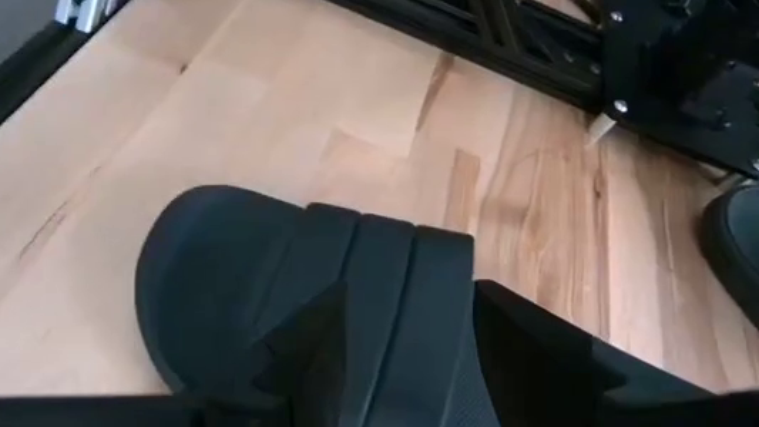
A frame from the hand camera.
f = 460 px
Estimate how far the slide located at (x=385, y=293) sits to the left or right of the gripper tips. Left by 0.7 cm.
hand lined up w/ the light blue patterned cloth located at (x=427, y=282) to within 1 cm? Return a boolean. I can't answer that: there isn't a light blue patterned cloth in the photo.
